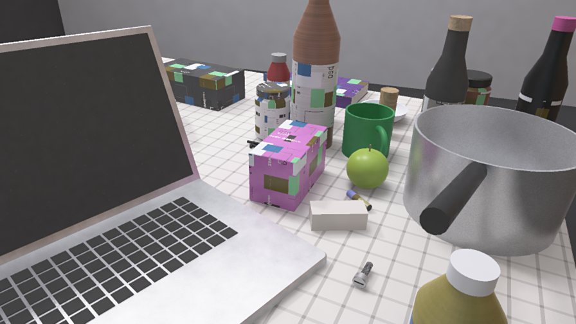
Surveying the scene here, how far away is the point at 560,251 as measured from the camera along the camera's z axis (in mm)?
487

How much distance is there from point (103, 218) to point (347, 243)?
0.976ft

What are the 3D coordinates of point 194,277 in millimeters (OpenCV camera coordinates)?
(-95, 118, 417)

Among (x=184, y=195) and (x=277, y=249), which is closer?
(x=277, y=249)

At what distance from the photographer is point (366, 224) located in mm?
509

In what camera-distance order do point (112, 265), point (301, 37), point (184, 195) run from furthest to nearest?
point (301, 37)
point (184, 195)
point (112, 265)

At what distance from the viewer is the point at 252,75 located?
3.614ft

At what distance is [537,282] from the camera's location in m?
0.44

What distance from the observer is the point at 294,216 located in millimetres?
536

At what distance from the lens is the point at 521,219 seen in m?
0.45

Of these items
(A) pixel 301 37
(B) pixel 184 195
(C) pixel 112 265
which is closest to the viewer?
(C) pixel 112 265

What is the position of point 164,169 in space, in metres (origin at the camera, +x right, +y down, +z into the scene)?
(-0.167, 0.010, 0.554)

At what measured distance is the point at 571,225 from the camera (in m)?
1.56

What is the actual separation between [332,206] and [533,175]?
8.73 inches

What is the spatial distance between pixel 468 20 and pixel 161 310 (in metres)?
0.53

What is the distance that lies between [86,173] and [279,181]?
0.23 meters

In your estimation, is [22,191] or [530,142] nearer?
[22,191]

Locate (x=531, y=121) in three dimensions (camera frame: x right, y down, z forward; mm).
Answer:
(336, -55, 564)

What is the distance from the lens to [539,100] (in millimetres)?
620

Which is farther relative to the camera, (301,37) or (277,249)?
(301,37)

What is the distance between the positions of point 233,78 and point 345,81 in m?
0.28

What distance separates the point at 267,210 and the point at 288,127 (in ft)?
0.44

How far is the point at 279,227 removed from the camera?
19.43 inches
